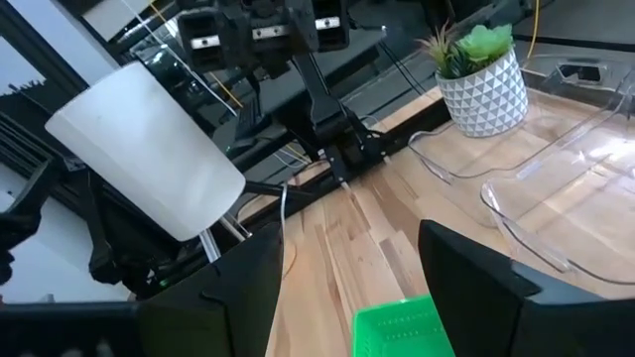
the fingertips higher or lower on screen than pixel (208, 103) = lower
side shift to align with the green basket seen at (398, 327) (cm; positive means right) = 7.8
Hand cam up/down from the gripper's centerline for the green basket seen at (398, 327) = down
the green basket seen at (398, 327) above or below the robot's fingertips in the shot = below
